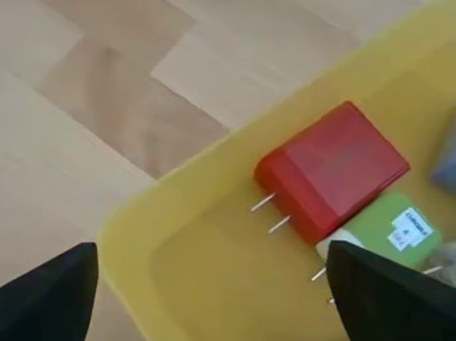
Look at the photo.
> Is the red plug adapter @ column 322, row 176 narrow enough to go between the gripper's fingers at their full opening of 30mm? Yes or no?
No.
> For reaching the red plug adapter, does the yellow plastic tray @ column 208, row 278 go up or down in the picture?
Up.
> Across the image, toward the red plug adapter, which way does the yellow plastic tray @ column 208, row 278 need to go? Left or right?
Right.
